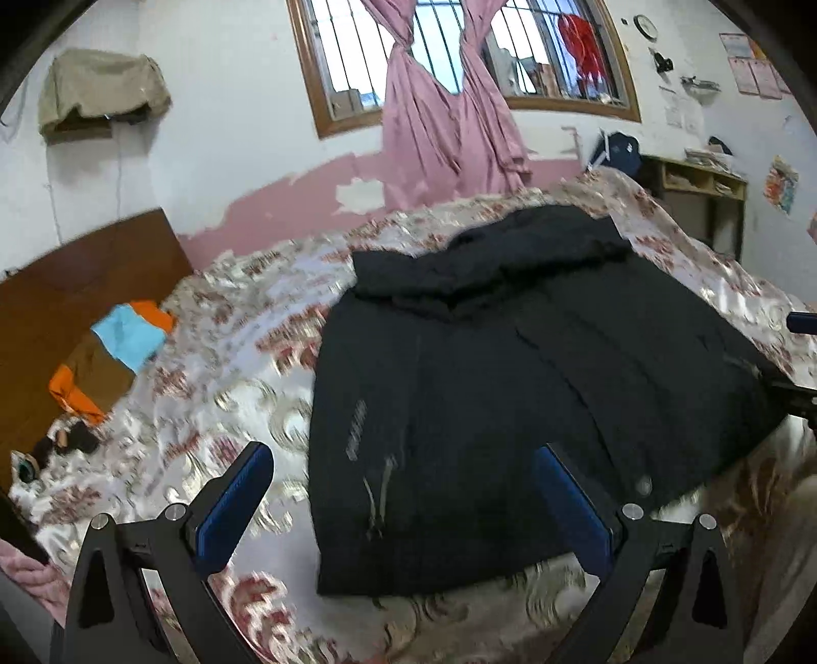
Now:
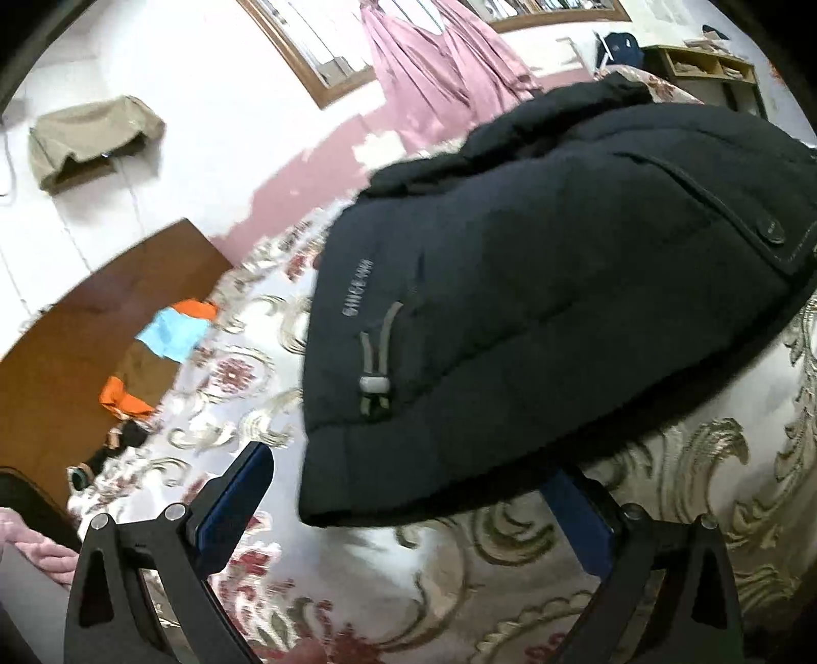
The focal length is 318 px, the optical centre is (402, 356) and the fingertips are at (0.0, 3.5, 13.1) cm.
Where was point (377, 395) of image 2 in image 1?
[377, 529]
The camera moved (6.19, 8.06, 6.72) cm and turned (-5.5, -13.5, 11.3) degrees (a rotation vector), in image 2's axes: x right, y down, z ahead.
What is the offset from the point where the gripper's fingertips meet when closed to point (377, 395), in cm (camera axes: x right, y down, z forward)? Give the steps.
Match in image 1: (377, 529)
Lens distortion: large, but it mostly cancels out here
Corrected for the turn = (377, 529) rotated by (5.5, 13.5, -11.3) degrees = (482, 489)
Disparity in x = 482 − 377 = 105 px
Pixels from centre = 482 − 402 = 80 px
Depth = (focal length × move right − pixels from centre × move ahead) / disparity = (318 × 6.19 − 80 × 6.72) / 105 = (1968.42 − 537.6) / 105 = 1430.82 / 105 = 13.6 cm
Right of the camera = (x − centre x) × depth / focal length = (377 − 402) × 13.6 / 318 = -1.1 cm
Down from the camera = (y − centre y) × depth / focal length = (395 − 356) × 13.6 / 318 = 1.7 cm
Offset = (right, down, depth) − fingertips = (-1.1, 1.7, 13.6) − (0.0, 3.5, 13.1) = (-1.1, -1.8, 0.5) cm
If I closed now, would that point be between the fingertips? maybe
